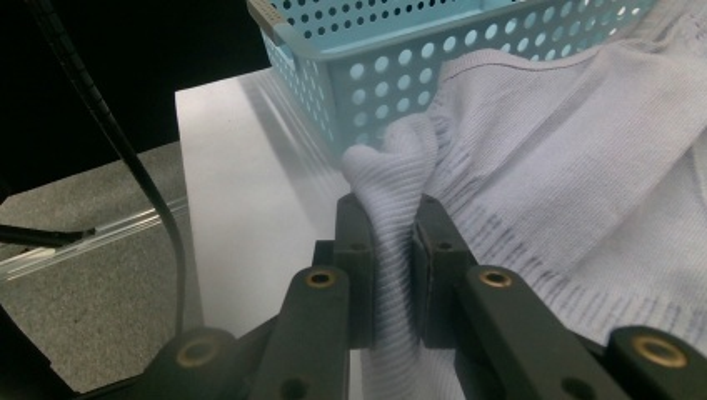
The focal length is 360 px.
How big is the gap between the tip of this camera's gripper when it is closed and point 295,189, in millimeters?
139

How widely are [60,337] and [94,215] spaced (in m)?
0.51

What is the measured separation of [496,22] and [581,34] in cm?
8.6

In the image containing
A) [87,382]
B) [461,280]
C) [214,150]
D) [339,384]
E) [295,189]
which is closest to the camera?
[339,384]

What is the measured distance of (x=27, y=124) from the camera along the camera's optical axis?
1.25m

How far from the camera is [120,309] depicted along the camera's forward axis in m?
1.09

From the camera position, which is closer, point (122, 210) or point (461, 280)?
point (461, 280)

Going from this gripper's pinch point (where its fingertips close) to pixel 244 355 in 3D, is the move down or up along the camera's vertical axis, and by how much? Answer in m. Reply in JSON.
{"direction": "down", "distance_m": 0.019}

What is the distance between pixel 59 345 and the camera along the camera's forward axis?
3.380 ft

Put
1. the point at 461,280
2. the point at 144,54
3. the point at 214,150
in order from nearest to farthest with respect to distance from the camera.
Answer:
the point at 461,280 < the point at 214,150 < the point at 144,54

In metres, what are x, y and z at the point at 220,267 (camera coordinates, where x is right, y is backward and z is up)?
(-0.075, -0.205, -0.038)

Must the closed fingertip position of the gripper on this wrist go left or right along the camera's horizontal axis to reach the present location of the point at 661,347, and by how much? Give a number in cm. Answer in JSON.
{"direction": "right", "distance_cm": 3.9}

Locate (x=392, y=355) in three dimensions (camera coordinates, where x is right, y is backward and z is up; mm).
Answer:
(9, -83, -36)

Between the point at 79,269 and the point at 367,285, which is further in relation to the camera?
the point at 79,269

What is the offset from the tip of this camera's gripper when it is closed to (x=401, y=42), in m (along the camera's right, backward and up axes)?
(0.017, -0.083, 0.092)

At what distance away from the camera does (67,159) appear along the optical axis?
54.15 inches

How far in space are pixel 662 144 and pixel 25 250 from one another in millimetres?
1761

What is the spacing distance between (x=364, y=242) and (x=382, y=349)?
0.084 feet

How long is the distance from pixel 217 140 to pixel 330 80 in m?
0.14

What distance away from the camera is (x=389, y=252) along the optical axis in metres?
0.09

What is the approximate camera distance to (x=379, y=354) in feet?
0.28

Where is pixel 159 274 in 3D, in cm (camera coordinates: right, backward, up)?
(-62.4, -116.2, -24.1)

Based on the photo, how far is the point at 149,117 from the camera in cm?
131.3

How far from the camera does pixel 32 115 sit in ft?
4.06

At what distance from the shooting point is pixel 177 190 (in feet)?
4.29

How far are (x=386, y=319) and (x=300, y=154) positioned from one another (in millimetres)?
198

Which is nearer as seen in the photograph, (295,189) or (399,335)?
(399,335)
